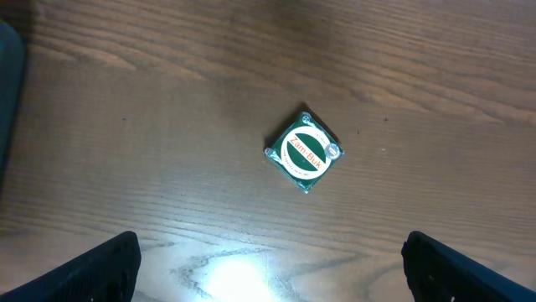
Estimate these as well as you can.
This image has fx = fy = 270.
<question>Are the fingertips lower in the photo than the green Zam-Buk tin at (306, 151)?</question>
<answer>yes</answer>
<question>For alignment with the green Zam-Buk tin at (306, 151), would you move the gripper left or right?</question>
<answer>right</answer>
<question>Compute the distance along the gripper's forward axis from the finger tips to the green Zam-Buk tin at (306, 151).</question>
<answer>about 19.1 centimeters</answer>
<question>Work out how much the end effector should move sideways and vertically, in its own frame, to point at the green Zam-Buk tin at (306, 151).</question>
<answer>right 3.8 centimeters, down 5.6 centimeters</answer>
